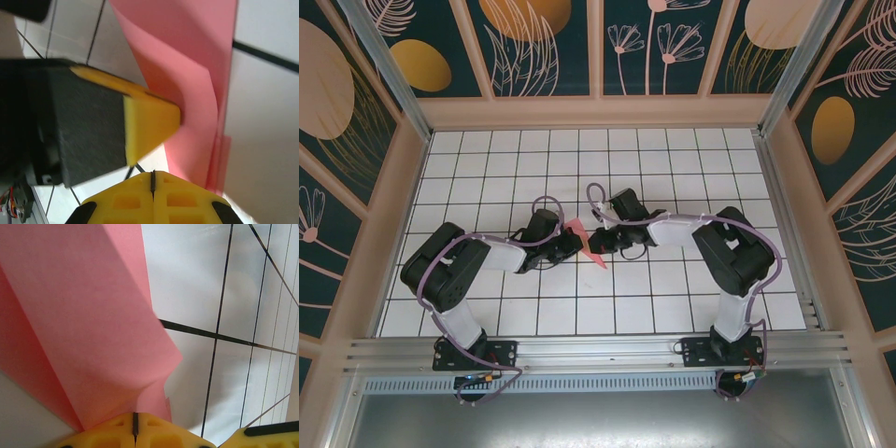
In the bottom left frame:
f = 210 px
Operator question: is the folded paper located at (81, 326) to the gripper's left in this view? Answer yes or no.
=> yes
